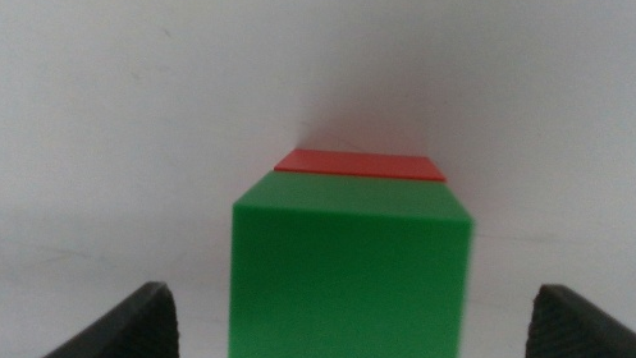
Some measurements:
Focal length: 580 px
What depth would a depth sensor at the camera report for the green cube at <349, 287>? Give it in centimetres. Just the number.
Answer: 12.0
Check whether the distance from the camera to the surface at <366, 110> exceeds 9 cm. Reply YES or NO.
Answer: YES.
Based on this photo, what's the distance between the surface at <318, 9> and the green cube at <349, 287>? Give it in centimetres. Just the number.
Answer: 11.4
